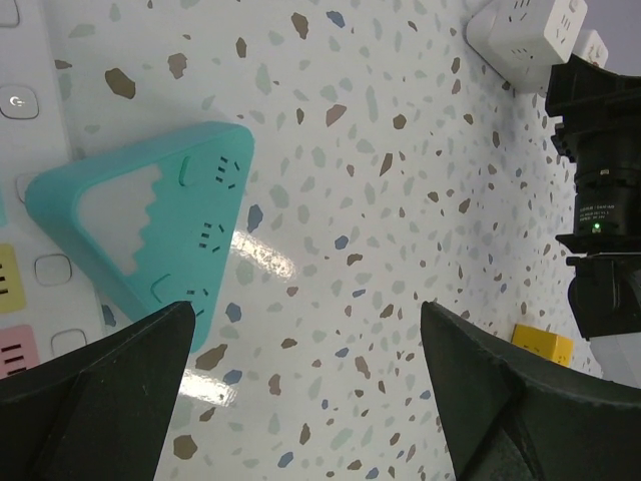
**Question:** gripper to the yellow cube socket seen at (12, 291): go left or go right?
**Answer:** left

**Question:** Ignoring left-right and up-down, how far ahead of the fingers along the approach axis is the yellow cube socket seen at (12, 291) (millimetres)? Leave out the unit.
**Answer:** 31

